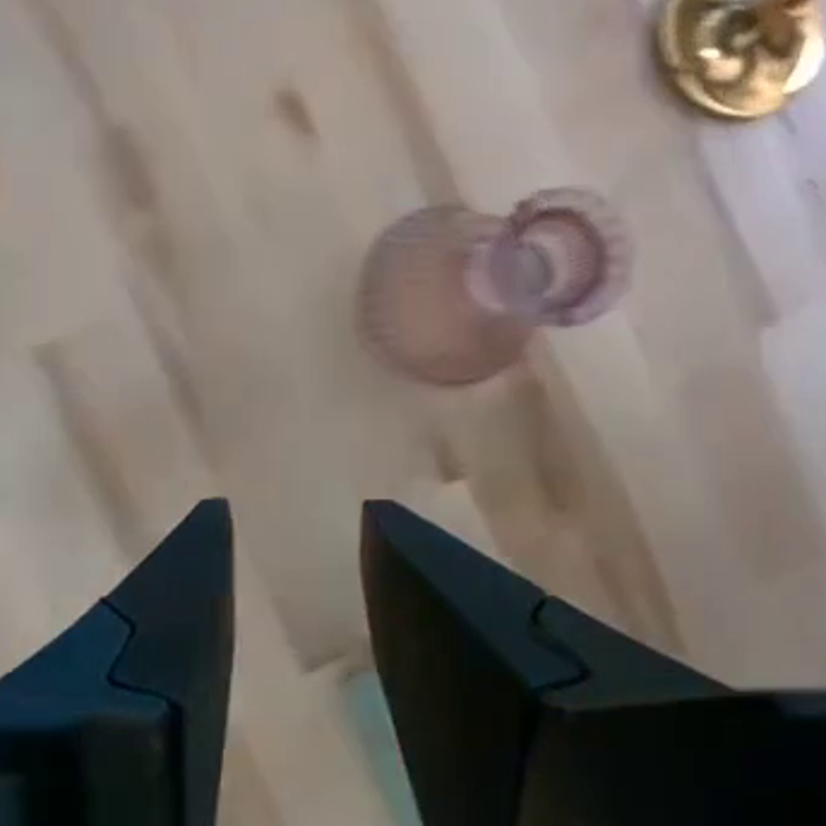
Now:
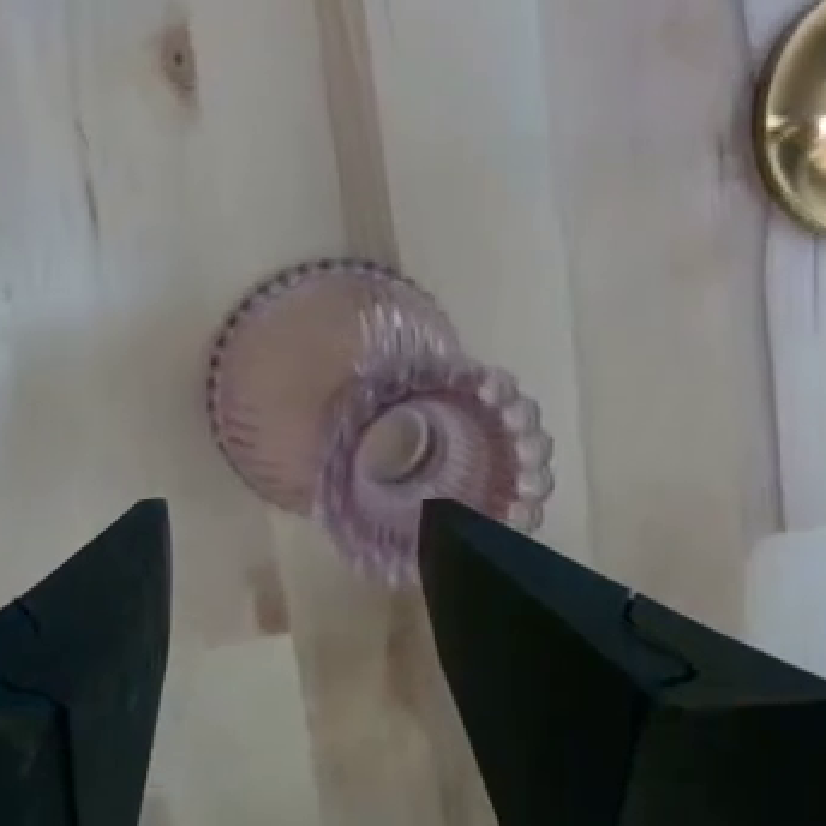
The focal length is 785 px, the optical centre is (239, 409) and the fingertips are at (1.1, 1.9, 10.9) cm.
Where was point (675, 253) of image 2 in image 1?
[640, 156]
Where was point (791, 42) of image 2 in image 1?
[668, 10]
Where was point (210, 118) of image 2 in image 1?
[322, 141]
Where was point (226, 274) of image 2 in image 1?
[356, 238]
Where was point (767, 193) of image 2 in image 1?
[686, 104]
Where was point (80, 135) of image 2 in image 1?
[244, 170]
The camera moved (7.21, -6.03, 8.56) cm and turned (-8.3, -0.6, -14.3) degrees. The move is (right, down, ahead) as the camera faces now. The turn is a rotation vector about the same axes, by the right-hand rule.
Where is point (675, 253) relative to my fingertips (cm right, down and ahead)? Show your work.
Match in image 1: (640, 156)
Lens distortion: small
Without the rotation = (640, 156) rotated by (8.3, 0.6, 14.3) degrees = (738, 140)
Shift in y = 140 - 253 = -113 px
Pixels from centre = 140 - 409 = -269 px
Depth = (focal length * move down - pixels from centre * move ahead) / shift = (785 * (-6.03) - (-269) * 8.56) / (-113) = (-4733.55 - (-2302.64)) / (-113) = -2430.91 / (-113) = 21.5 cm
Right of the camera ~ 12.1 cm
Down from the camera ~ -4.3 cm
From the fingertips = (right, down, depth) - fingertips = (12.1, -4.3, 21.5) - (1.1, 1.9, 10.9) = (11.0, -6.2, 10.6) cm
If I closed now, would that point be between the fingertips? no
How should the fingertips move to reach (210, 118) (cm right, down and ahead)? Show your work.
Match in image 1: (322, 141)
Lens distortion: small
Without the rotation = (322, 141) rotated by (8.3, 0.6, 14.3) degrees = (418, 40)
Shift in x = 418 - 210 = 208 px
Pixels from centre = 418 - 239 = 179 px
Depth = (focal length * move right - pixels from centre * move ahead) / shift = (785 * 7.21 - 179 * 8.56) / 208 = (5659.85 - 1532.24) / 208 = 4127.61 / 208 = 19.8 cm
Right of the camera = (x - centre x) * depth / focal length = (210 - 239) * 19.8 / 785 = -0.7 cm
Down from the camera = (y - centre y) * depth / focal length = (118 - 409) * 19.8 / 785 = -7.3 cm
From the fingertips = (right, down, depth) - fingertips = (-0.7, -7.3, 19.8) - (1.1, 1.9, 10.9) = (-1.8, -9.2, 8.9) cm
If I closed now, would that point be between the fingertips? no
